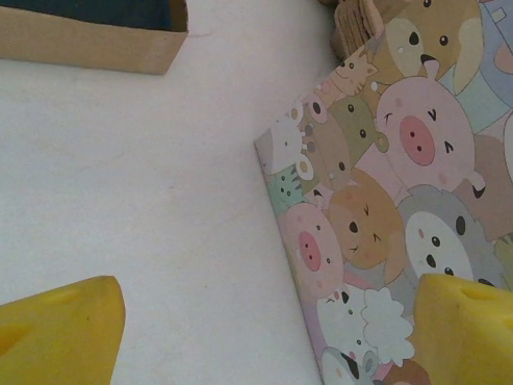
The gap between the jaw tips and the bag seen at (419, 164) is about 145 mm.
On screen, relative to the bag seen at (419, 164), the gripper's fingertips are lower.
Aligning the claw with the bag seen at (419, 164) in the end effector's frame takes 80 mm right and 30 mm down.
